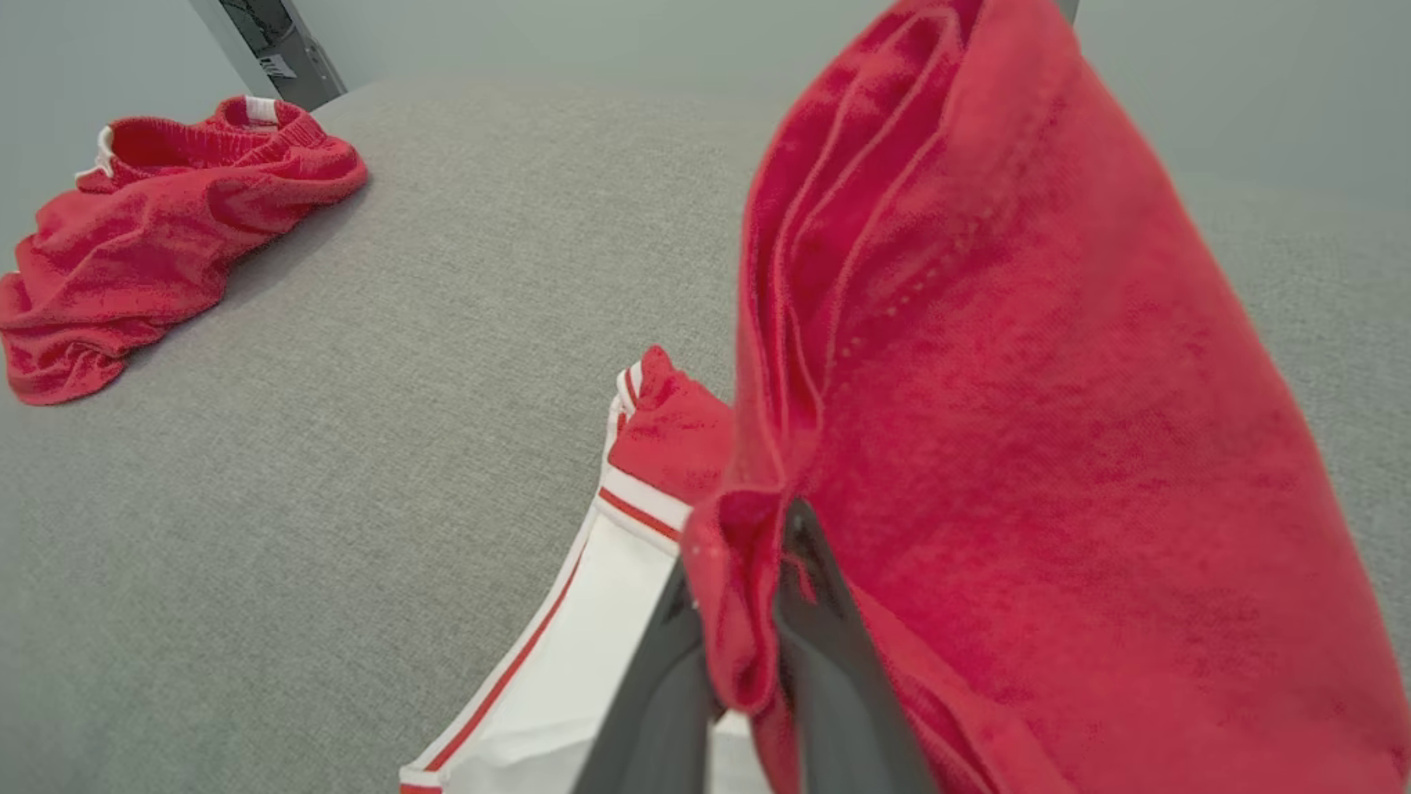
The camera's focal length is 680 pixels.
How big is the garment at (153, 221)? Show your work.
True span ≈ 22.0 cm
Edge pixels: (3, 343), (294, 107)
Apparent span = √((294 − 3)² + (343 − 107)²) = 375 px
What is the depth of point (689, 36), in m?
0.740
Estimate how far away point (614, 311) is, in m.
0.316
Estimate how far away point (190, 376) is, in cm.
34.8
